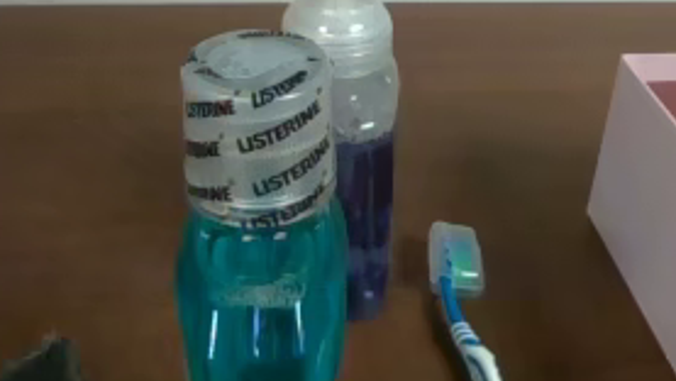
[request] The spot at pixel (286,377) is how far from the camera? In mm, please. A rough figure will do. Use a full sentence.
[reply] The z-distance from the camera to the spot at pixel (286,377) is 175 millimeters.
[request] what is distance of the spot at pixel (123,372) to the camera
In mm, please. A rough figure will do. Use a full sentence.
[reply] Along the camera's viewing axis, the spot at pixel (123,372) is 332 millimeters out.
[request] Is the spot at pixel (318,84) nearer to the camera than the spot at pixel (123,374), or the other way round? Use a full sentence.
[reply] Between the spot at pixel (123,374) and the spot at pixel (318,84), the one closer to the camera is the spot at pixel (318,84).
